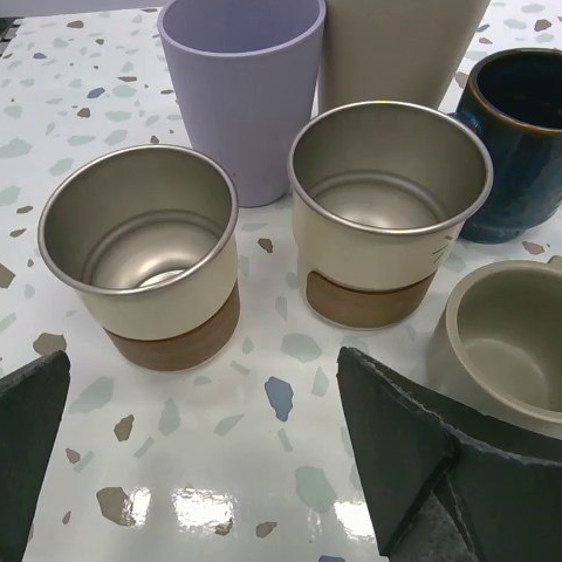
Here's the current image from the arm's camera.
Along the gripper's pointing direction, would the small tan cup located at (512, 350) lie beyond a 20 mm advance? Yes.
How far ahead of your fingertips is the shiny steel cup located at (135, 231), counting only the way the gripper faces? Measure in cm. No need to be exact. Looks like 9 cm.
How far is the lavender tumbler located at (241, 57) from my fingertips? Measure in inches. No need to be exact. approx 5 in
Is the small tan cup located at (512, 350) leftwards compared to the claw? No.
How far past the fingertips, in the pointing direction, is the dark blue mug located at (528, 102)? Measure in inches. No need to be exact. 5 in from the fingertips.
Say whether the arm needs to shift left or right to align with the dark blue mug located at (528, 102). Easy: right.
